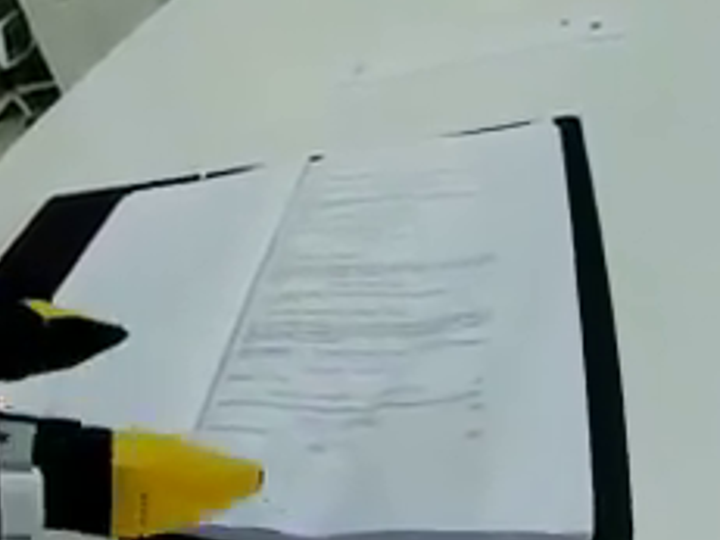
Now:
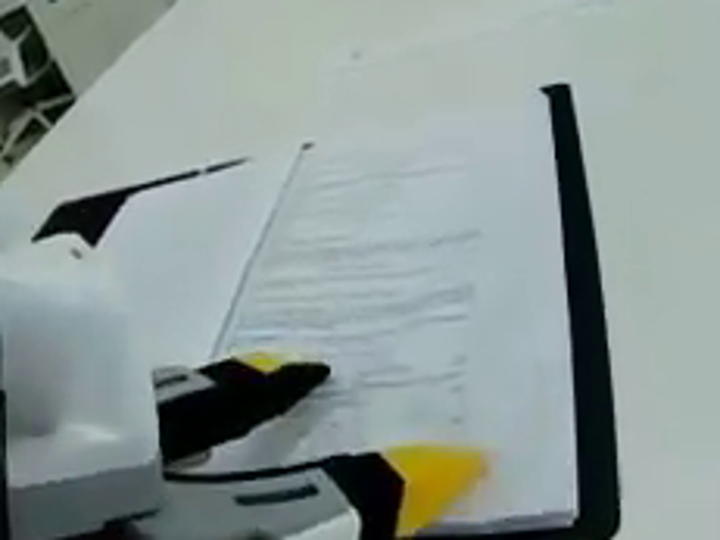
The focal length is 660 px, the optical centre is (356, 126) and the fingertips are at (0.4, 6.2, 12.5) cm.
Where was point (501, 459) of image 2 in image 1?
[515, 481]
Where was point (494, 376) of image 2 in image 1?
[509, 399]
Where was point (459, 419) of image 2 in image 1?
[474, 440]
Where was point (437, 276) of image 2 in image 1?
[451, 298]
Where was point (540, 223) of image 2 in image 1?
[553, 252]
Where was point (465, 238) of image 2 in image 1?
[480, 263]
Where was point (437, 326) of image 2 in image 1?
[454, 349]
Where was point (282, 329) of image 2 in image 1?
[290, 341]
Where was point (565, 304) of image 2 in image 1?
[579, 333]
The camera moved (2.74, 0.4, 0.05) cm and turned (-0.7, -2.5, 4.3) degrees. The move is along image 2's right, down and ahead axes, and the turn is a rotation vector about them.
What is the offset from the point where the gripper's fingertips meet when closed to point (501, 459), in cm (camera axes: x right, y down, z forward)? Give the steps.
Same point in image 1: (515, 481)
Lens distortion: too large to triangulate
Depth ≈ 22.1 cm
Right of the camera ≈ 5.4 cm
Down from the camera ≈ 12.4 cm
Offset = (right, down, depth) - fingertips = (5.4, 12.4, 22.1) - (0.4, 6.2, 12.5) = (5.0, 6.2, 9.6) cm
Would closing now pinch that exact spot? no
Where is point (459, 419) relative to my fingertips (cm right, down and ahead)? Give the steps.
Same point in image 1: (474, 440)
Lens distortion: too large to triangulate
Depth ≈ 24.5 cm
Right of the camera ≈ 4.2 cm
Down from the camera ≈ 11.8 cm
Offset = (right, down, depth) - fingertips = (4.2, 11.8, 24.5) - (0.4, 6.2, 12.5) = (3.8, 5.6, 12.0) cm
Would closing now pinch that exact spot? no
